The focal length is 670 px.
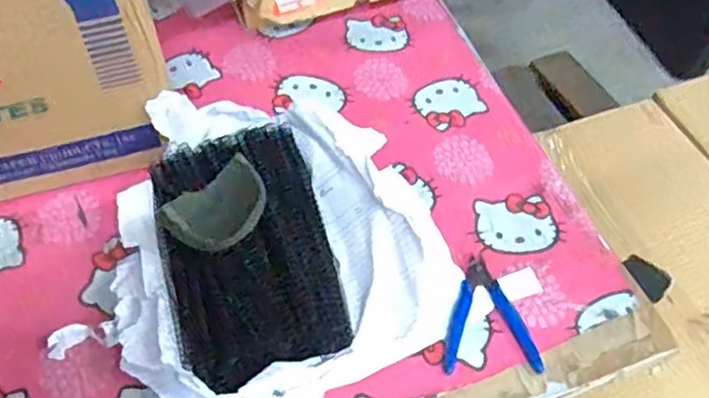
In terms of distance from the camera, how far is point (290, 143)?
2.129 feet

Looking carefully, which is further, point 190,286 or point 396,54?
point 396,54

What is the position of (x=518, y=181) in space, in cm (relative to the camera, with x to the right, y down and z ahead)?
(17.3, -1.8, 70.3)

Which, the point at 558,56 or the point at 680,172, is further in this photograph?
the point at 558,56

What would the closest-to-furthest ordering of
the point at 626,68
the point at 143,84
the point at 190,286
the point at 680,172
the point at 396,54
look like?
the point at 190,286
the point at 143,84
the point at 396,54
the point at 680,172
the point at 626,68

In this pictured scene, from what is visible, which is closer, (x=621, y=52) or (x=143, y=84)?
(x=143, y=84)

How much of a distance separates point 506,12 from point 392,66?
3.927 ft

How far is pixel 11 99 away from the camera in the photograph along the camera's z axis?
591 millimetres

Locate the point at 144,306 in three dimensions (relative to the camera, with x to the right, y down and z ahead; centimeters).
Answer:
(-18.1, 9.2, 57.5)

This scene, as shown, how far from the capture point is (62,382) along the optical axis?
0.564 metres

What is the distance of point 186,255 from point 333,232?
0.432ft

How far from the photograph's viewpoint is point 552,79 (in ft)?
5.730

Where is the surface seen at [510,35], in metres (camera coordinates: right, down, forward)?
(0.422, -0.444, 1.811)

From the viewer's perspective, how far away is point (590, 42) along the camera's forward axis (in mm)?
1692

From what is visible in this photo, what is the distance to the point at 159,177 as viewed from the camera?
0.648 meters

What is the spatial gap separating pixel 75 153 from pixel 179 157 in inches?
4.24

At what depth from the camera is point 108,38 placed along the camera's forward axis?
57.3cm

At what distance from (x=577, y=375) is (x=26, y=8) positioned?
0.548 m

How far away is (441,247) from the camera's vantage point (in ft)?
2.113

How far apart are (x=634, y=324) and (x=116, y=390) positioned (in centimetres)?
45.9

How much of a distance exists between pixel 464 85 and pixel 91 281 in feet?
1.519

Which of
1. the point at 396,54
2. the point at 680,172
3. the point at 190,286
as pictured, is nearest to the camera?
the point at 190,286

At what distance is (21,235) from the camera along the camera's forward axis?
654mm
